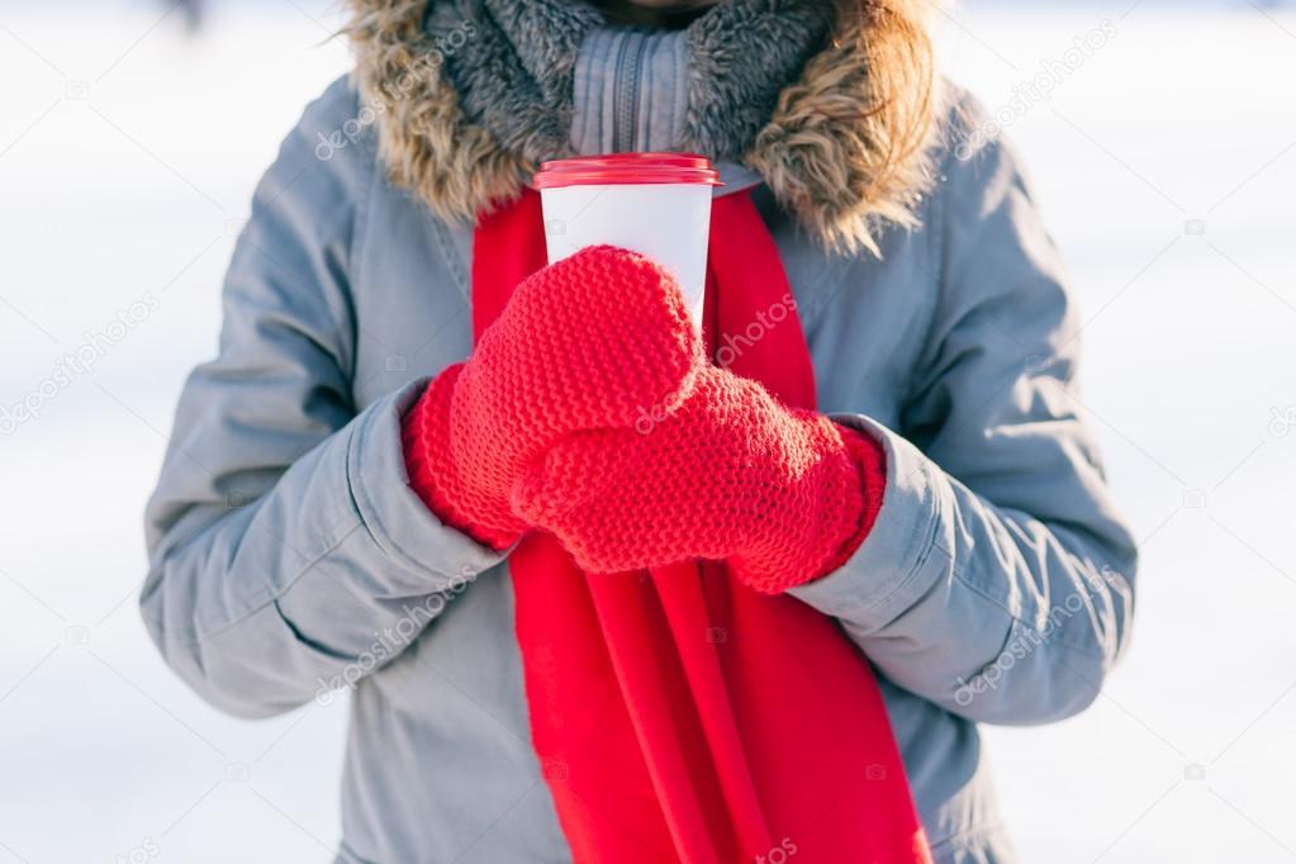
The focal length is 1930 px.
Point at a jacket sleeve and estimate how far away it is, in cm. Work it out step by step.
Position in the image: (290, 465)
Opposite edges: (285, 708), (317, 103)
Span in the image = √((317 − 285)² + (708 − 103)²) = 606 px
Real span ≈ 34.0 cm
Depth = focal length × real span ÷ span in the image = 1930 × 34.0 ÷ 606 = 108.3 cm
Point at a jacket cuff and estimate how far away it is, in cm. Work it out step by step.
Position in the image: (887, 539)
Opposite edges: (860, 627), (910, 444)
Span in the image = √((910 − 860)² + (627 − 444)²) = 190 px
Real span ≈ 10.1 cm
Depth = focal length × real span ÷ span in the image = 1930 × 10.1 ÷ 190 = 102.6 cm
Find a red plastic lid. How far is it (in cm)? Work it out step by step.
Position in the image: (626, 170)
Opposite edges: (536, 172), (715, 169)
Span in the image = √((715 − 536)² + (172 − 169)²) = 179 px
Real span ≈ 8.7 cm
Depth = focal length × real span ÷ span in the image = 1930 × 8.7 ÷ 179 = 93.8 cm
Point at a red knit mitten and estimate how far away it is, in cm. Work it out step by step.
Position in the image: (713, 488)
Opposite edges: (513, 499), (884, 483)
Span in the image = √((884 − 513)² + (499 − 483)²) = 371 px
Real span ≈ 18.1 cm
Depth = focal length × real span ÷ span in the image = 1930 × 18.1 ÷ 371 = 94.2 cm
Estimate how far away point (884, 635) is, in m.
1.05
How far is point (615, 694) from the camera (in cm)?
104.7
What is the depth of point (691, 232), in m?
0.98
